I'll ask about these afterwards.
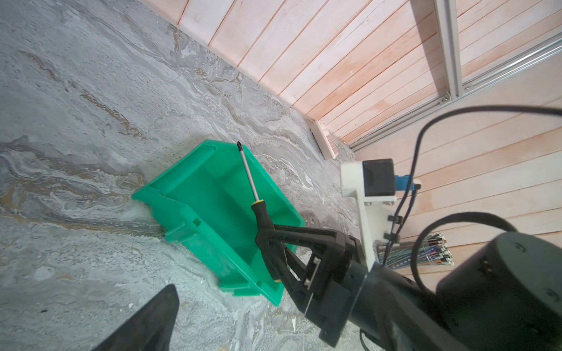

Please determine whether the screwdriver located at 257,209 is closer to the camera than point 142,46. Yes.
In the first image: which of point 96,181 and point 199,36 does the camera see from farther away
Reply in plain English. Of point 96,181 and point 199,36, the more distant from the viewpoint is point 199,36.
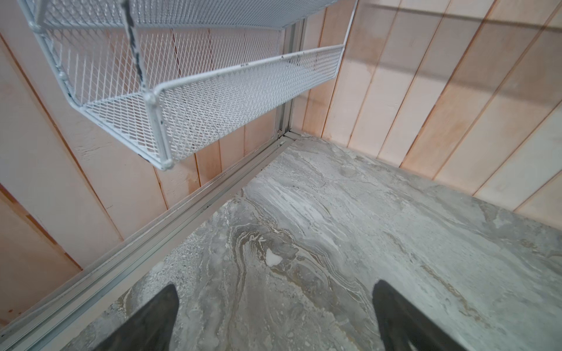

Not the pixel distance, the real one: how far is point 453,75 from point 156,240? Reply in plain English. Measured in 3D, the distance from point 453,75 to point 156,240 is 50.2 cm.
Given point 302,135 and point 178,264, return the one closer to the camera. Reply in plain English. Between point 178,264 and point 302,135, the nearer to the camera turns out to be point 178,264.
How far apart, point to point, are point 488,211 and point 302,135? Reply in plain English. A string stretched from point 488,211 to point 302,135 would measure 35.1 cm.
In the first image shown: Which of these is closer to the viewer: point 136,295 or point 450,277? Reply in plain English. Of point 136,295 and point 450,277, the lower depth value goes to point 450,277.
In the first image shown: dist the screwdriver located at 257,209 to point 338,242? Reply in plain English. The distance of the screwdriver located at 257,209 from point 338,242 is about 8.9 cm.
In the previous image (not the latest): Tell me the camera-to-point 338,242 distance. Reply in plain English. The camera is separated from point 338,242 by 17.3 cm.
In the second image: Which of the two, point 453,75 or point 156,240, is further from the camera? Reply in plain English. Of point 453,75 and point 156,240, the one sitting further away is point 453,75.
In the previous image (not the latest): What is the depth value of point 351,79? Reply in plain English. Looking through the camera, point 351,79 is about 56.3 cm away.
